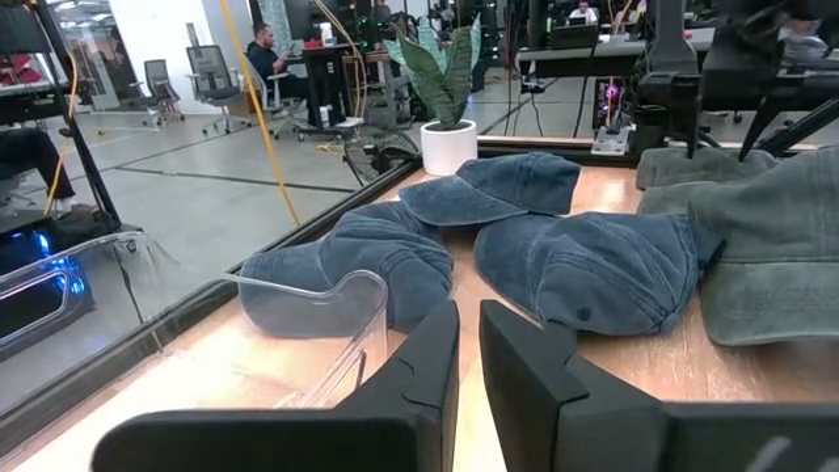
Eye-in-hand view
Tell me the name of whichever is farther from the gripper's fingertips, the brim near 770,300 or the grey cloth near 598,270.
=> The brim
Does the grey cloth near 598,270 need to move down or up in the image so that it reaches the blue cloth near 502,188?
=> Up
In the camera image, which side of the gripper is the blue cloth near 502,188 on: left or right?
=> Right
